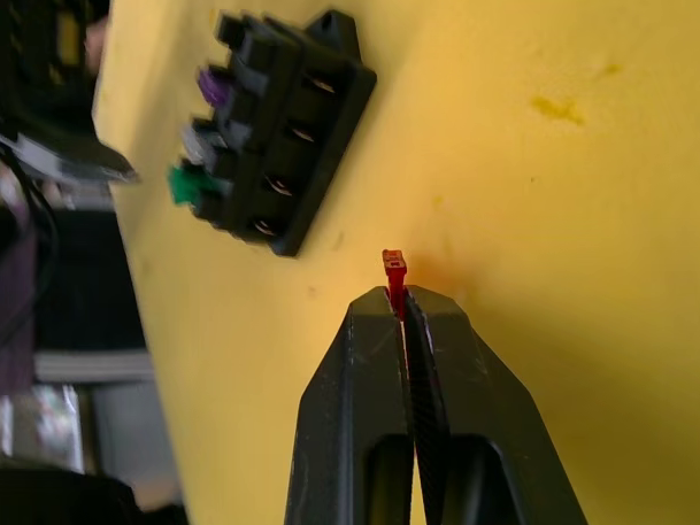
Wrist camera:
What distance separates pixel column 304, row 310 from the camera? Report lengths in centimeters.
15.0 cm
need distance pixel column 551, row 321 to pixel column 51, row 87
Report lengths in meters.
0.223 m
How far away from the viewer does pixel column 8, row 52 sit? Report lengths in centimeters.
18.5 cm
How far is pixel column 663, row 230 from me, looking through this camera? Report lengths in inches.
2.8 in
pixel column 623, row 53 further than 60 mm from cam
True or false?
true
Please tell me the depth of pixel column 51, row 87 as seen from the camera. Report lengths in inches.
7.8 in
